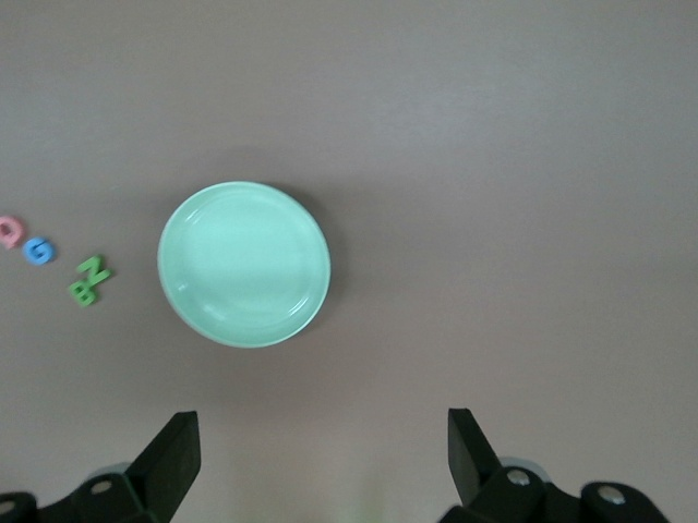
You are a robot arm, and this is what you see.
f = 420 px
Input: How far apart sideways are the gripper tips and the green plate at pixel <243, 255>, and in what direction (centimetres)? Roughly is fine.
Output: It comes to 12 cm to the left.
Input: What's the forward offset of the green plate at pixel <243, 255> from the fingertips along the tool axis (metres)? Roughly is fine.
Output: The green plate at pixel <243, 255>: 0.35 m.
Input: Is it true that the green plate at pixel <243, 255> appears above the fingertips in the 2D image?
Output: Yes.
